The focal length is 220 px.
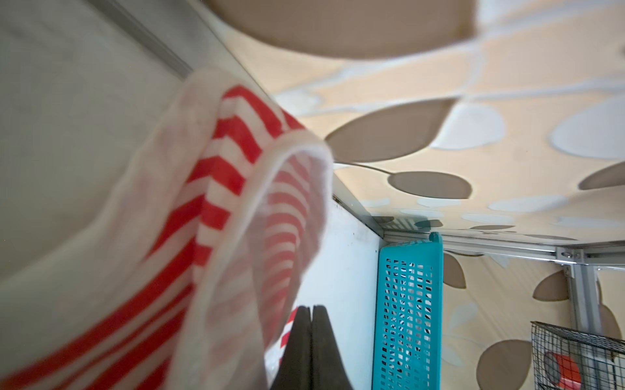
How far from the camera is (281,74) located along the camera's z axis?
0.108m

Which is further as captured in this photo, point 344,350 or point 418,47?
point 344,350

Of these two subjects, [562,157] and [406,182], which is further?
[406,182]

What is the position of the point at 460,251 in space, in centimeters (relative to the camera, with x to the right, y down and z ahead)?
(39.7, 14.2, 58.1)

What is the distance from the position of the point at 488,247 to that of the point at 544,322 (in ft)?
0.591

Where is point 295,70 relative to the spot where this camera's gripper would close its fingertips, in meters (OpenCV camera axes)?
(-0.007, -0.107, 0.011)

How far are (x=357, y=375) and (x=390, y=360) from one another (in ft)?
0.418

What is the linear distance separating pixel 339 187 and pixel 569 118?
17.2 centimetres

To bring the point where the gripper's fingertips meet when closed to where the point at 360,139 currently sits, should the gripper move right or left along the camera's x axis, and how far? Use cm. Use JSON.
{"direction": "right", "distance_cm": 3.6}

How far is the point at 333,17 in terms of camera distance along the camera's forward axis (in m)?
0.079

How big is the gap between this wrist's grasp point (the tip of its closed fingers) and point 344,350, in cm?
17.4

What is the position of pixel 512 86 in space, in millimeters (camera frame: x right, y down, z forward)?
(91, -46, 99)

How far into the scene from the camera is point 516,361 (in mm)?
495

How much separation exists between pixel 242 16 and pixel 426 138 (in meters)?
0.126

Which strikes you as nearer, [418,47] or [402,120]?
[418,47]

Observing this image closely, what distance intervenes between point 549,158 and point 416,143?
9.1 cm

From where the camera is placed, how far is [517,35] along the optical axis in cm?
7.7

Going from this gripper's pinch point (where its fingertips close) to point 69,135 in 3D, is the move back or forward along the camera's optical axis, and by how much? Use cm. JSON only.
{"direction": "back", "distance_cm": 5.2}

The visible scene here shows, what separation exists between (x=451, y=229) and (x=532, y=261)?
0.239 metres

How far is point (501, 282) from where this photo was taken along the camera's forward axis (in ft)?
1.763

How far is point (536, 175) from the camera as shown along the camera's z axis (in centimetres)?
17.7

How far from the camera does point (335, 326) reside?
0.199 m

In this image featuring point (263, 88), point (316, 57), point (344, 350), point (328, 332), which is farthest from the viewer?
point (344, 350)

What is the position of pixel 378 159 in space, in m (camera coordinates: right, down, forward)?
(0.057, -0.029, 0.189)

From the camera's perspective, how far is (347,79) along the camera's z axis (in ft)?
0.349

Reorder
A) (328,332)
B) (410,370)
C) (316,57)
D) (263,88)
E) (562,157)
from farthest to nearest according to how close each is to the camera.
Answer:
(410,370), (562,157), (263,88), (316,57), (328,332)

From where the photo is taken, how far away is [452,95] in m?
0.108
